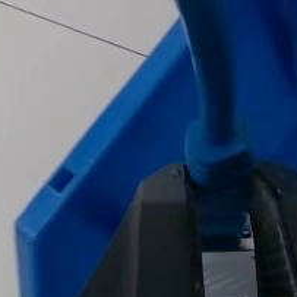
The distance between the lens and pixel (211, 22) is 7 cm.
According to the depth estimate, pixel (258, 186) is 8 cm from the camera.
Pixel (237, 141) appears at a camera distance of 9 cm.
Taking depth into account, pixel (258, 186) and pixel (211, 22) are 3 cm apart.
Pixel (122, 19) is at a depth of 33 cm.
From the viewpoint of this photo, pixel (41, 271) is 17 cm away.
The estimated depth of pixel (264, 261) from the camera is 8 cm.
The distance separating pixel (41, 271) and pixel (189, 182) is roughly 10 cm.
